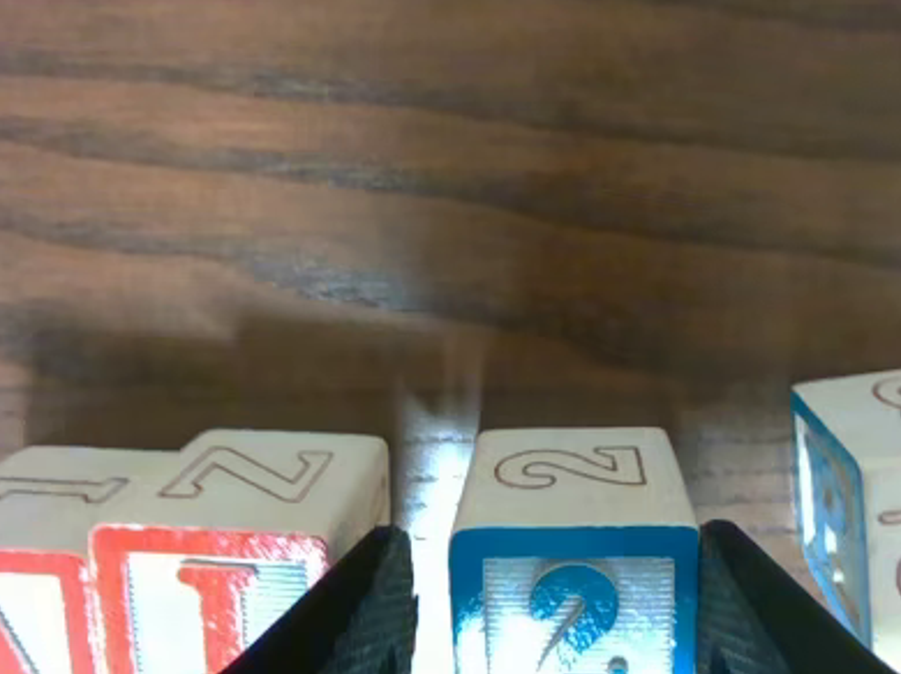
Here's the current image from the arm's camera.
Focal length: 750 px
Q1. what in-plane offset gets the end effector aligned with the cube at (574, 552) in the wrist cam view
A1. Right 0.00 m / up 0.01 m.

